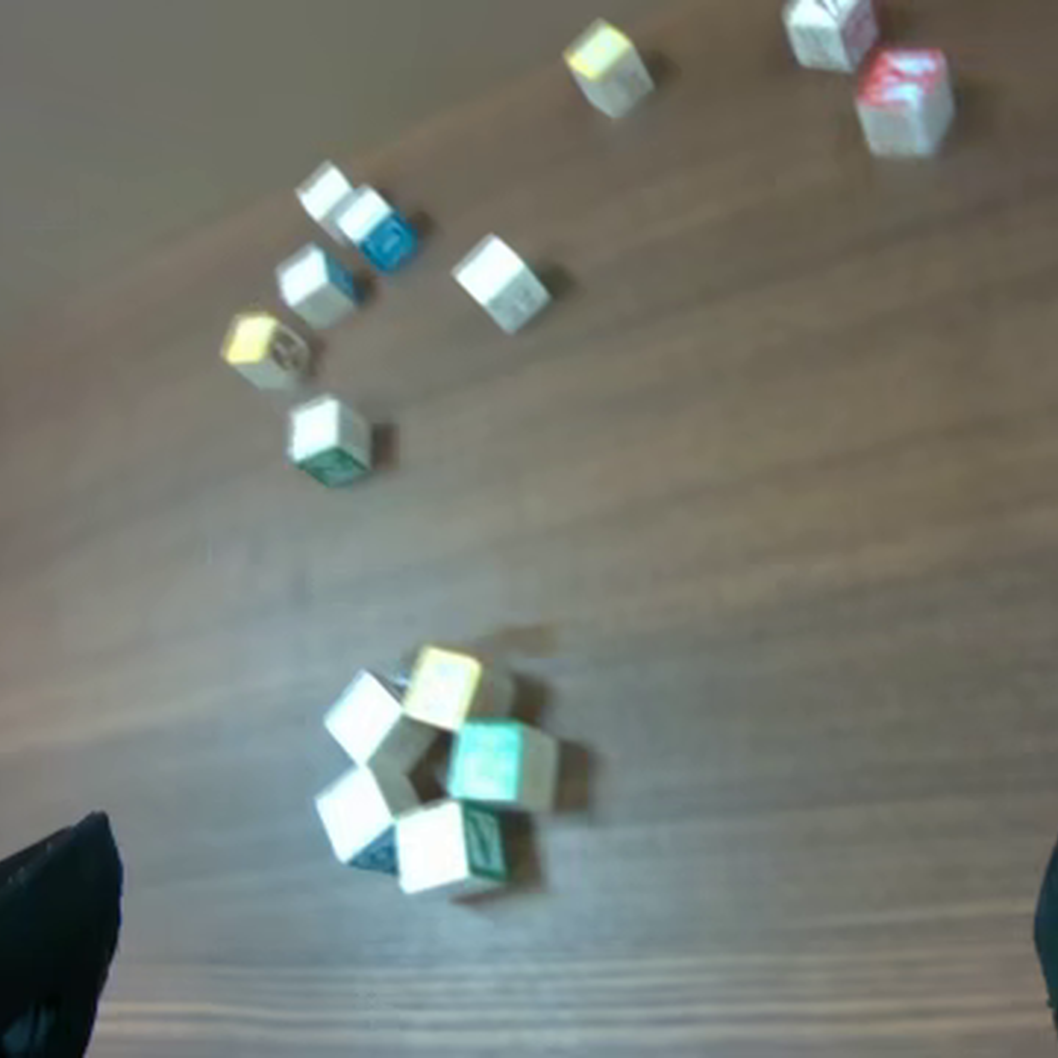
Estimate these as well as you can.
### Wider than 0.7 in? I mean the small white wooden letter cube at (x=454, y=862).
yes

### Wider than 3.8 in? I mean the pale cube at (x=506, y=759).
no

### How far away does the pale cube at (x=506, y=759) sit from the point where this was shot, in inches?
14.4

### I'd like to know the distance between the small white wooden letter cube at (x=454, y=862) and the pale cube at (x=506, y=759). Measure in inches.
1.7

